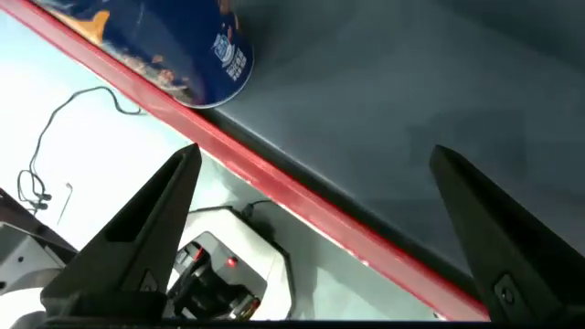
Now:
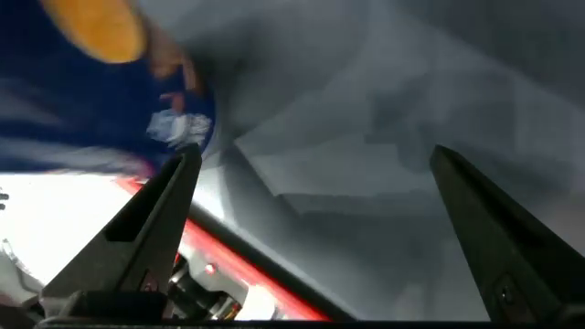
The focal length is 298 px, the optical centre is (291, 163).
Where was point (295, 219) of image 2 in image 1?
[307, 128]
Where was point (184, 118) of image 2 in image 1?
[233, 47]
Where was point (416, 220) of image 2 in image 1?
[397, 126]
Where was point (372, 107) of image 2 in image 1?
[364, 46]
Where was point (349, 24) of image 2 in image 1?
out of view
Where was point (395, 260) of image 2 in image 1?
[382, 156]
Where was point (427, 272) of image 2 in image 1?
[406, 164]
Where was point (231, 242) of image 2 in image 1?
[259, 147]
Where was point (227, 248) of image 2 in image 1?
[256, 152]
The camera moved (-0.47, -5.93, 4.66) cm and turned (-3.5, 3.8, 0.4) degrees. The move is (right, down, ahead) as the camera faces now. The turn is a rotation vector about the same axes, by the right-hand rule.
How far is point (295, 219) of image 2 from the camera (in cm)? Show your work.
In image 1: (307, 128)
Lens distortion: small
Without the rotation = (307, 128) rotated by (3.5, -3.8, -0.4) degrees = (287, 109)
Disparity in y = 109 - 219 = -110 px
Pixels from centre = 109 - 163 = -54 px
Depth = (focal length · move down - pixels from centre · move ahead) / disparity = (298 · (-5.93) - (-54) · 4.66) / (-110) = (-1767.14 - (-251.64)) / (-110) = -1515.5 / (-110) = 13.8 cm
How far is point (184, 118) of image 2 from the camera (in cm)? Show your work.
In image 1: (233, 47)
Lens distortion: small
Without the rotation = (233, 47) rotated by (3.5, -3.8, -0.4) degrees = (209, 24)
Disparity in y = 24 - 118 = -94 px
Pixels from centre = 24 - 163 = -139 px
Depth = (focal length · move down - pixels from centre · move ahead) / disparity = (298 · (-5.93) - (-139) · 4.66) / (-94) = (-1767.14 - (-647.74)) / (-94) = -1119.4 / (-94) = 11.9 cm
